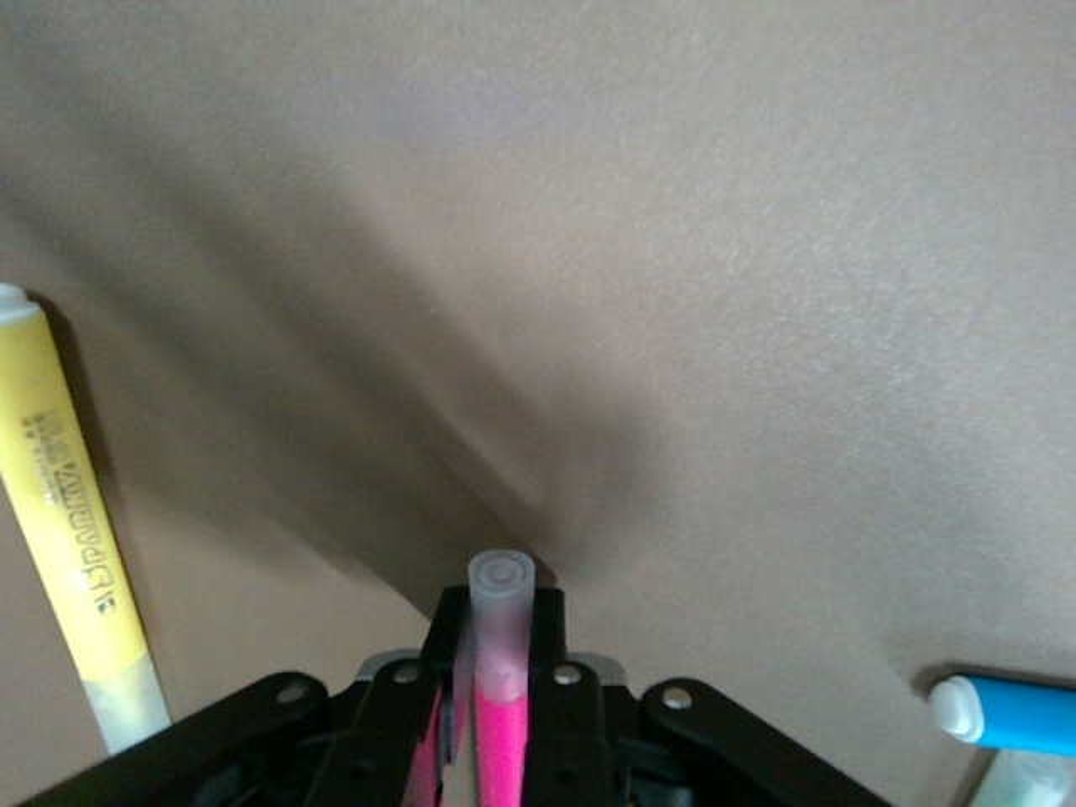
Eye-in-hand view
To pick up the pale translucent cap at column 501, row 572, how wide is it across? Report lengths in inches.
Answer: about 0.5in
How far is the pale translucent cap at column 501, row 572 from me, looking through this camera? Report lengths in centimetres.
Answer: about 14.5cm
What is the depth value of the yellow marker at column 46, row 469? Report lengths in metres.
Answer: about 0.134m
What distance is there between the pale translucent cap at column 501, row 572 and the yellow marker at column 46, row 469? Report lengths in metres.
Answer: about 0.097m
